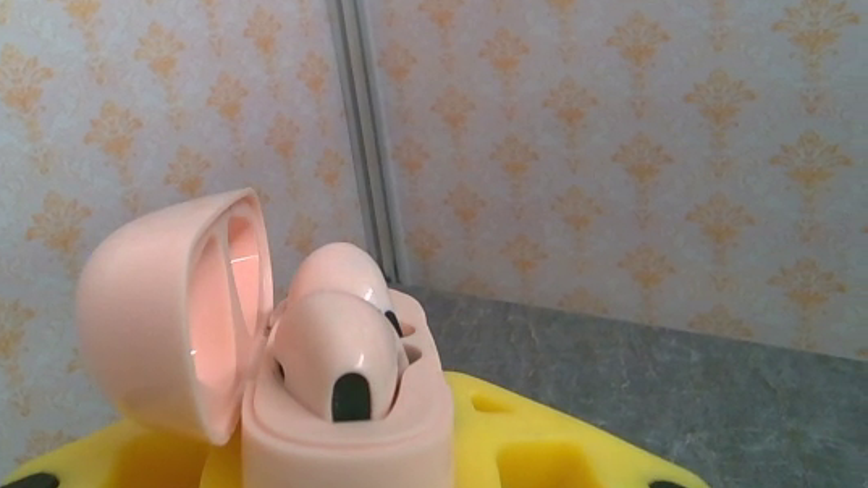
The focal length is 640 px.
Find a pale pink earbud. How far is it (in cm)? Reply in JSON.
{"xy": [338, 356], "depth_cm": 5.8}
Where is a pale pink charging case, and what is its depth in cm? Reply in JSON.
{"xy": [176, 288], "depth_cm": 5.5}
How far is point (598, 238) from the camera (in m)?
0.713
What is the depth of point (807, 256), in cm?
59.3
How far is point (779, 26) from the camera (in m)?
0.553
